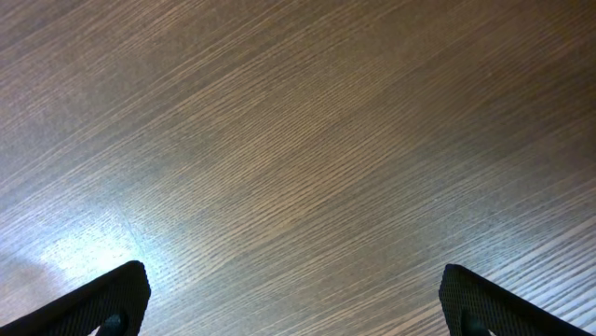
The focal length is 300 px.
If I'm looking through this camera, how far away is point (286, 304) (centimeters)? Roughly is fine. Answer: around 26 cm
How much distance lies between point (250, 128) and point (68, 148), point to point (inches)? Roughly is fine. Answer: around 7 in
